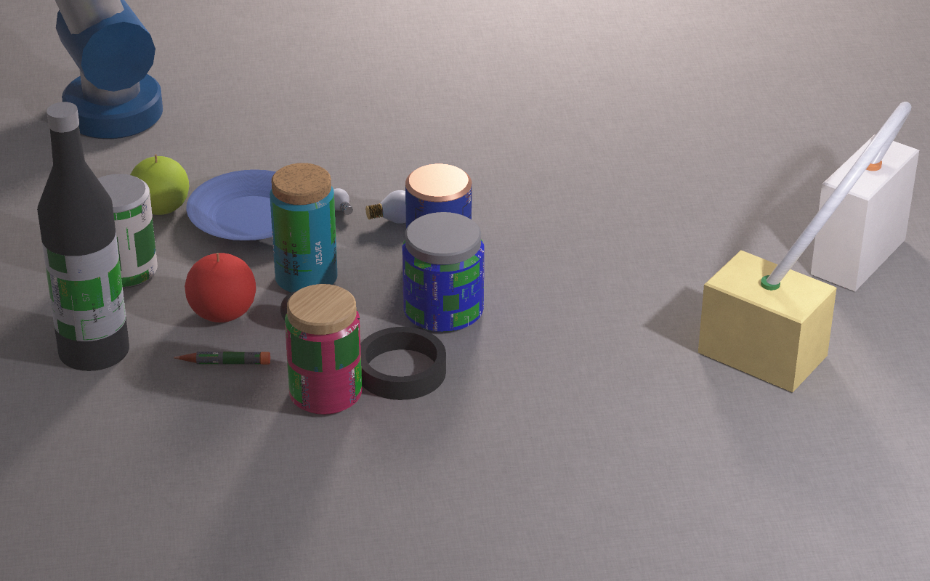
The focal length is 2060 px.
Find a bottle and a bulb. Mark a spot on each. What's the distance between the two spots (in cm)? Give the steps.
Bottle: pixel (81, 253), depth ≈ 210.2 cm
Bulb: pixel (389, 208), depth ≈ 239.2 cm
Gap across the image ≈ 31.0 cm
Depth gap = 239.2 - 210.2 = 29.0 cm
Straight-line distance = √(gap across the image² + depth gap²) = √(31.0² + 29.0²) = 42.4 cm
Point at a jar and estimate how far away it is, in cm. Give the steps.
Position in the image: (303, 226)
Opposite edges: (271, 229), (335, 225)
Size in pixels = √((335 - 271)² + (229 - 225)²) = 64 px
Physical size ≈ 6.9 cm
Depth = focal length · physical size / size in pixels = 2060 · 6.9 / 64 = 222.1 cm
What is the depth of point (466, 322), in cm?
224.1
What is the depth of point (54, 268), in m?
2.12
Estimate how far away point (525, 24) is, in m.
2.80
